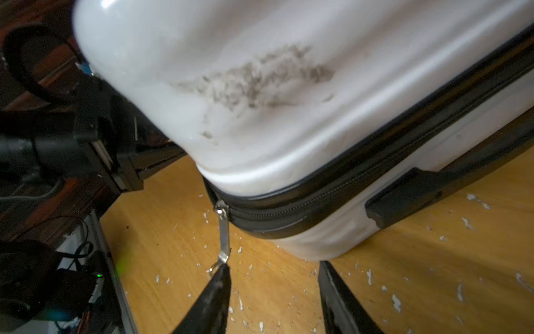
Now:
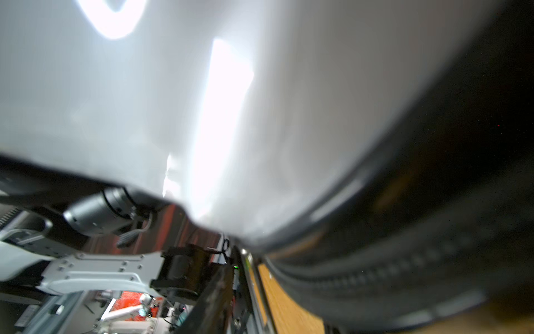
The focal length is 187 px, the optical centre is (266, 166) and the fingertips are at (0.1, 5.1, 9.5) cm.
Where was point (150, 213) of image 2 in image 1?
[57, 181]
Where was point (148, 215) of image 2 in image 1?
[54, 183]
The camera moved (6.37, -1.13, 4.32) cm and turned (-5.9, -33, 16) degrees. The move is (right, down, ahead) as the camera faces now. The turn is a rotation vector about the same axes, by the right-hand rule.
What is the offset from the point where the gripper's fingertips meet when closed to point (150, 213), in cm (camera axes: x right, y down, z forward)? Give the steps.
Same point in image 1: (57, 181)
Lens distortion: small
Corrected for the turn = (57, 181) rotated by (5.9, 33, -16) degrees = (221, 187)
Parallax in x = 221 - 150 = 71 px
Pixels from centre = 221 - 266 = -45 px
Depth = (focal length * move right - pixels from centre * move ahead) / parallax = (187 * 6.37 - (-45) * 4.32) / 71 = (1191.19 - (-194.4)) / 71 = 1385.59 / 71 = 19.5 cm
Right of the camera ~ -12.2 cm
Down from the camera ~ 4.6 cm
From the fingertips = (right, down, depth) - fingertips = (-12.2, 4.6, 19.5) - (0.1, 5.1, 9.5) = (-12.3, -0.5, 10.0) cm
If I closed now, would that point be between the fingertips? no
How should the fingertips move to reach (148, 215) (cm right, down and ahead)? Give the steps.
Same point in image 1: (54, 183)
Lens distortion: small
Corrected for the turn = (54, 183) rotated by (5.9, 33, -16) degrees = (220, 189)
Parallax in x = 220 - 148 = 72 px
Pixels from centre = 220 - 266 = -46 px
Depth = (focal length * move right - pixels from centre * move ahead) / parallax = (187 * 6.37 - (-46) * 4.32) / 72 = (1191.19 - (-198.72)) / 72 = 1389.91 / 72 = 19.3 cm
Right of the camera ~ -12.3 cm
Down from the camera ~ 4.8 cm
From the fingertips = (right, down, depth) - fingertips = (-12.3, 4.8, 19.3) - (0.1, 5.1, 9.5) = (-12.4, -0.3, 9.8) cm
If I closed now, would that point be between the fingertips? no
